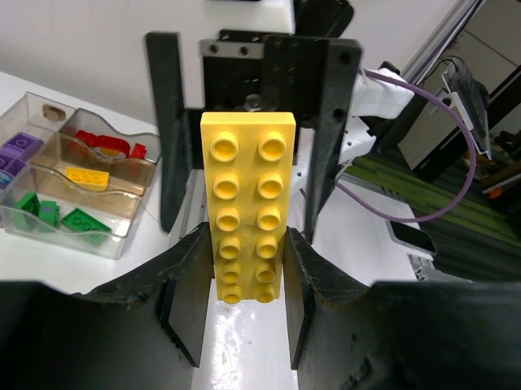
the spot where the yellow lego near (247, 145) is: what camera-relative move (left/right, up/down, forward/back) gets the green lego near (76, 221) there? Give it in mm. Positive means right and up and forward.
[+270, +53, -366]

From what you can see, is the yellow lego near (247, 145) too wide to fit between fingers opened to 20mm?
yes

